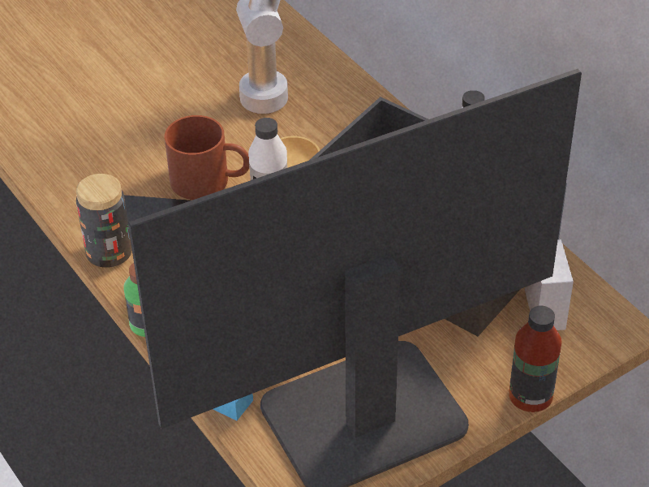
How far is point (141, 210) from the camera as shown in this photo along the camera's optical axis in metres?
2.045

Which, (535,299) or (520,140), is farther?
(535,299)

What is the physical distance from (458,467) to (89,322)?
4.249 feet

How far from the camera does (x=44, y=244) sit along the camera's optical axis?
3.037m

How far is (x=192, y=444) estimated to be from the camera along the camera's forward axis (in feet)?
8.762

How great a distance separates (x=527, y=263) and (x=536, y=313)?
0.063 m

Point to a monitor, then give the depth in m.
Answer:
(354, 278), 1.575 m

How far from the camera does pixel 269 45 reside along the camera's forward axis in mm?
2114

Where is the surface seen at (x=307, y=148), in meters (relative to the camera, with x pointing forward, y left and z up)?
(2.126, 0.025, 0.138)

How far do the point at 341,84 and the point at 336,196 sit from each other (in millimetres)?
773

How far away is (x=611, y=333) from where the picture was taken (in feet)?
6.184

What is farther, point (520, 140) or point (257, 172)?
point (257, 172)

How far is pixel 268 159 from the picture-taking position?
6.412ft

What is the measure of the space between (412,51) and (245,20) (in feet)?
1.488

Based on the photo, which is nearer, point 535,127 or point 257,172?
point 535,127

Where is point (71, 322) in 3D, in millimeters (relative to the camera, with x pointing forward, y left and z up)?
(2884, 500, -156)

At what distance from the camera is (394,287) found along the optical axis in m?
1.602

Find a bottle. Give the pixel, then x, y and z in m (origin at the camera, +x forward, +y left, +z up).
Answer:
(535,361), at (1.728, -0.250, -0.140)

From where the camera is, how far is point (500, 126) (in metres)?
1.548
